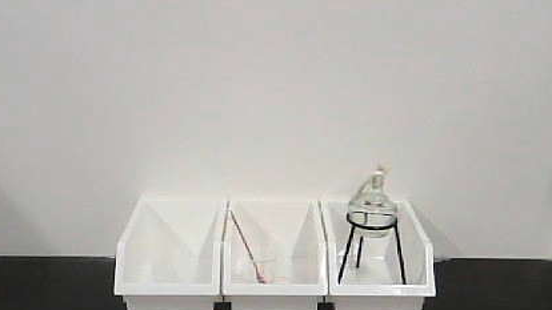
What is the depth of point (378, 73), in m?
1.05
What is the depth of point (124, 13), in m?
1.02
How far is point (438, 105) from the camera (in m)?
1.07
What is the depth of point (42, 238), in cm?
117.6
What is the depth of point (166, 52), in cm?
104.1
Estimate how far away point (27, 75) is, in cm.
106.7
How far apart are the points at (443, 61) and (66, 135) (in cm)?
62.9
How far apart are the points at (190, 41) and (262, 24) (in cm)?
11.7
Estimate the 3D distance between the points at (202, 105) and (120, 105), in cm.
13.3
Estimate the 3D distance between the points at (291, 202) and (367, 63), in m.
0.26
